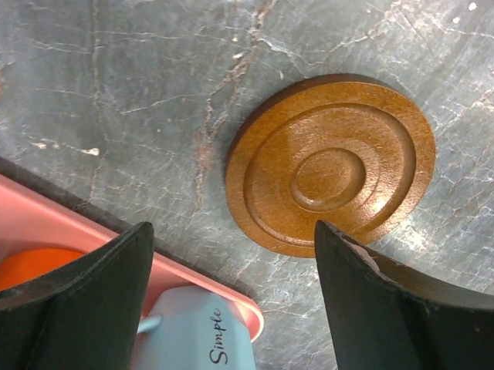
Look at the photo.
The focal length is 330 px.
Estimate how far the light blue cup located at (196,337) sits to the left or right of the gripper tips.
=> That's 2.0 centimetres left.
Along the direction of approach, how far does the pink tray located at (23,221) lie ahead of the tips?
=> 2.2 centimetres more.
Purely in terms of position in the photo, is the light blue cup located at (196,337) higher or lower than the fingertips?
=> In the photo, the light blue cup located at (196,337) appears lower than the fingertips.
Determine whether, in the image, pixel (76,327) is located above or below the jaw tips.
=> Pixel (76,327) appears below the jaw tips in the image.
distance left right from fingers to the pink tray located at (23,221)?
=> Looks like 11.7 centimetres left.
